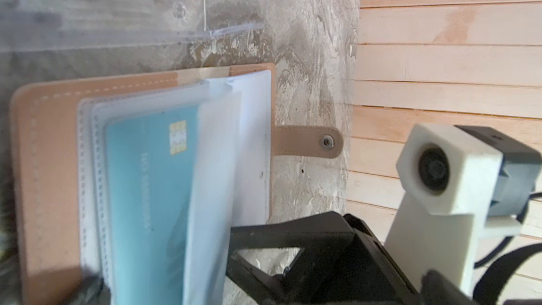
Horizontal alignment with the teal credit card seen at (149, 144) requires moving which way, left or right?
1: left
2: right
1
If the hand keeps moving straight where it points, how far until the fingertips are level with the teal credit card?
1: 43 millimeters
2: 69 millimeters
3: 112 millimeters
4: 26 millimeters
4
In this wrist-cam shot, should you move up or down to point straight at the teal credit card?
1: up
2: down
1
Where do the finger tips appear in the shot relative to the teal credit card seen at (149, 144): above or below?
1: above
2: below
2
